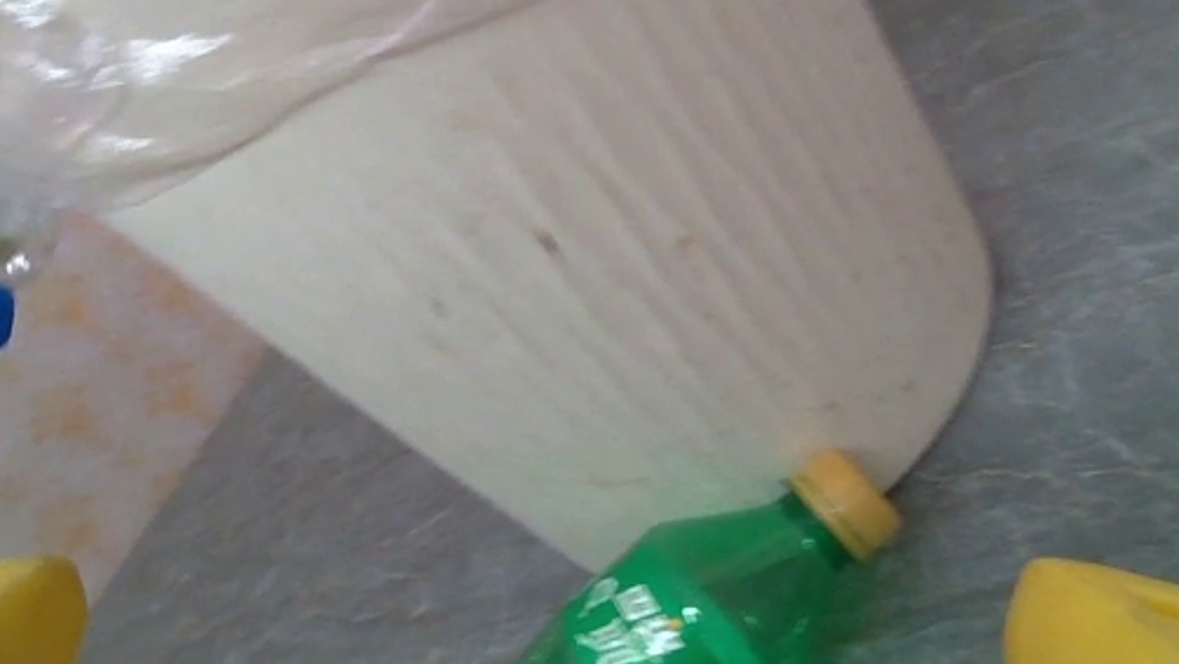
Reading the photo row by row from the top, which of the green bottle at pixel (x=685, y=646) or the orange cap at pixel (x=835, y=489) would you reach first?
the orange cap
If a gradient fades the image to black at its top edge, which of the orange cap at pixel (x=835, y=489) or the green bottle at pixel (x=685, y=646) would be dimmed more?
the orange cap
